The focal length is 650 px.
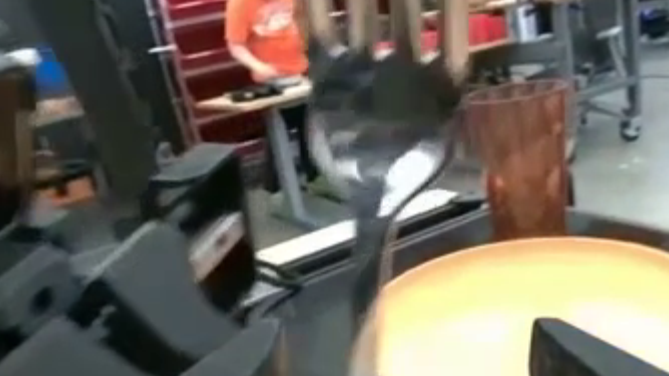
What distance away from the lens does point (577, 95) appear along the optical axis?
3.451 metres

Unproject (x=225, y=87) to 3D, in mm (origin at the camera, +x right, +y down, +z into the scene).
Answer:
(-619, -567, 3728)

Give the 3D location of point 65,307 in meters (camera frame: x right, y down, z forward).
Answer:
(-0.058, 0.026, 0.139)

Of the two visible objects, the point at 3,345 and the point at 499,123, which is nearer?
the point at 3,345

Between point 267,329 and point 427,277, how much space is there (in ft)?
1.436

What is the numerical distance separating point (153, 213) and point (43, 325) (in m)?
0.067

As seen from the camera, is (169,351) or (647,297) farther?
(647,297)

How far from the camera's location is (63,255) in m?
0.143

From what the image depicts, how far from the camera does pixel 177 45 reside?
3.652 m

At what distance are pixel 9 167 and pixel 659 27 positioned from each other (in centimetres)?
559.4

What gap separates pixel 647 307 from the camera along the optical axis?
1.451 feet

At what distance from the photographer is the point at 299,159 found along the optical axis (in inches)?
136.53

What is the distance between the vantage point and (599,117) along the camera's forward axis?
414.4 centimetres

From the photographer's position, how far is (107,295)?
0.143m

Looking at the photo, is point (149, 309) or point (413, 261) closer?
point (149, 309)

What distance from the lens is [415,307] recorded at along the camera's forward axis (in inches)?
19.63

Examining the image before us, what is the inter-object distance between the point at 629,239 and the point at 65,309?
1.746 feet

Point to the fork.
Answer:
(377, 171)
